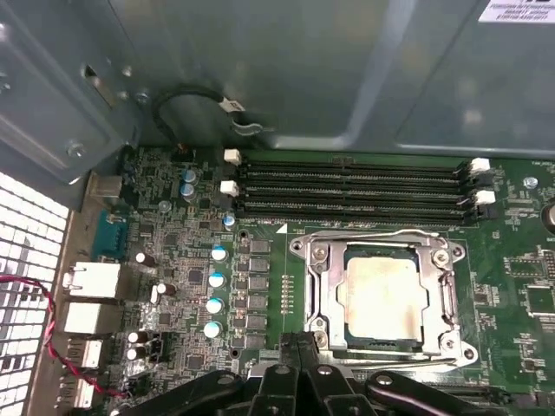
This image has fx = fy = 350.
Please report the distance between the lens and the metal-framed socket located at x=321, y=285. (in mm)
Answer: Around 190 millimeters
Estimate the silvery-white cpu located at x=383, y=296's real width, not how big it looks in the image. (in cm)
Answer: Around 5 centimeters
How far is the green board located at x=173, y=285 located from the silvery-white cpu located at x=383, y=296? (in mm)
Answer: Around 118 millimeters
